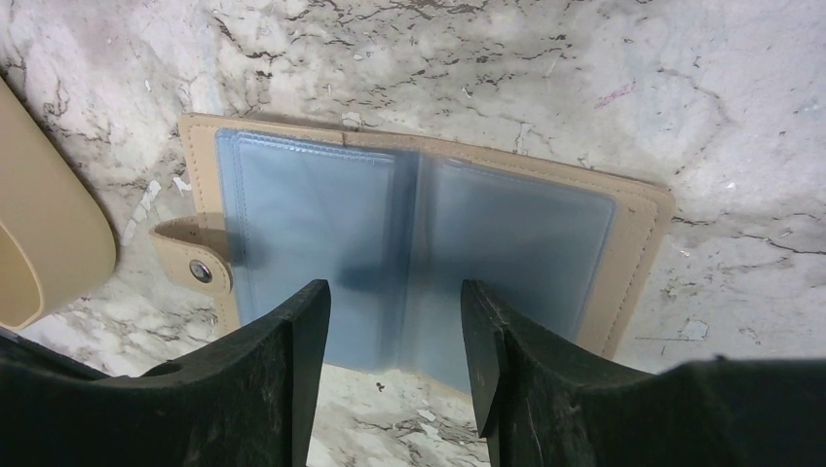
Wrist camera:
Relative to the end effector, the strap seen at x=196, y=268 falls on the left.
